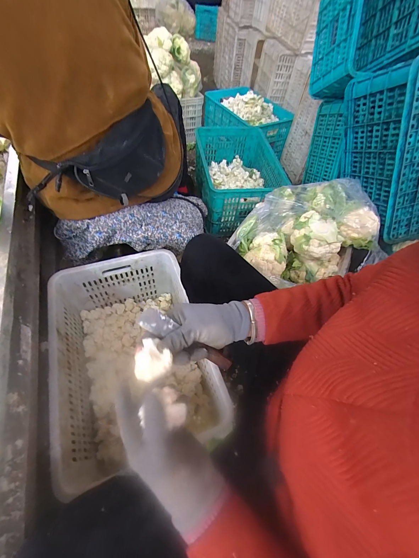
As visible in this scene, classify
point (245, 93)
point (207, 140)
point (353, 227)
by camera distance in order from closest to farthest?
point (353, 227)
point (207, 140)
point (245, 93)

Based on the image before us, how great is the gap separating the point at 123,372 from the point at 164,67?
1.628m

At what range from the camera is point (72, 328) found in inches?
28.13

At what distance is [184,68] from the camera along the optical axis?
1.507 metres

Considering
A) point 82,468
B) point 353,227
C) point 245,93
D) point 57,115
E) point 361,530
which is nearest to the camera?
point 361,530

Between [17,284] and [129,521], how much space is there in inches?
18.28

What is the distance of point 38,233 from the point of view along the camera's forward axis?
669 mm

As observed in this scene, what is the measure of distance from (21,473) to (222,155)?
4.863ft

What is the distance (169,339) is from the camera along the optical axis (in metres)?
0.310

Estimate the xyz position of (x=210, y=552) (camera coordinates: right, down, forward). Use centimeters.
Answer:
(0.1, 25.5, 22.6)

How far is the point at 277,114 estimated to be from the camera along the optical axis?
60.61 inches

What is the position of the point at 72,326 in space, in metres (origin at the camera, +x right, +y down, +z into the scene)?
(-0.404, 0.141, 0.715)

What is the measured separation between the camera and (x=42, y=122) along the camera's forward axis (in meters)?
0.477

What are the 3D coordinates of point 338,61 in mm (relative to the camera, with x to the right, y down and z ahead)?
(444, -746, 834)

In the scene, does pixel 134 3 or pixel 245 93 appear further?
pixel 134 3

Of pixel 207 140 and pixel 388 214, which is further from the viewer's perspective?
pixel 207 140

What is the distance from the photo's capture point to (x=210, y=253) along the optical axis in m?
0.531

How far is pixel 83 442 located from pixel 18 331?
1.023ft

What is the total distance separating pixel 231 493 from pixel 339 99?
1279 millimetres

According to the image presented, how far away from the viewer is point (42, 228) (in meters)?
0.695

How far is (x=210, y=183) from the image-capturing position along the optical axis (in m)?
0.981

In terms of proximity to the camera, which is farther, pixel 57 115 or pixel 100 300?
pixel 100 300

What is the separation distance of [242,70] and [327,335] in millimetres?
2715
